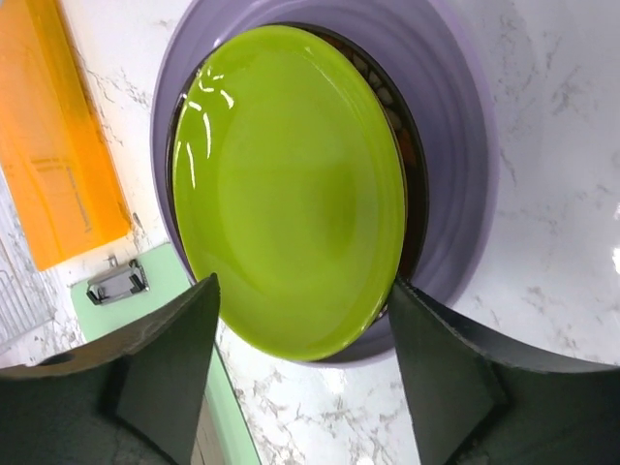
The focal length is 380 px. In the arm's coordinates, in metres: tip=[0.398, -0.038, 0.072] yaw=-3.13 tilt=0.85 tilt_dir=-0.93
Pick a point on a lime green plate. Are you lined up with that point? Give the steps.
Lime green plate: pixel (289, 194)
Where the gripper would land if it went straight down: (326, 274)
Gap right in the picture ~ -0.020 m
Gap up in the picture ~ 0.033 m
Picture right, in the arm's axes = (cos(yaw), sin(yaw)) = (cos(-3.13), sin(-3.13)) = (-1.000, -0.012)
Picture up, in the arm's axes = (-sin(yaw), cos(yaw)) = (0.012, -1.000)
Move = gap right * picture right + gap up * picture up = -0.020 * (-1.000, -0.012) + 0.033 * (0.012, -1.000) = (0.020, -0.033) m
Target = tip + move = (0.398, -0.038) + (0.020, -0.033) = (0.418, -0.071) m
Distance to move = sqrt(0.020**2 + (-0.033)**2) = 0.039 m
Lined up (within 0.02 m)? 0.039 >= 0.02, so no
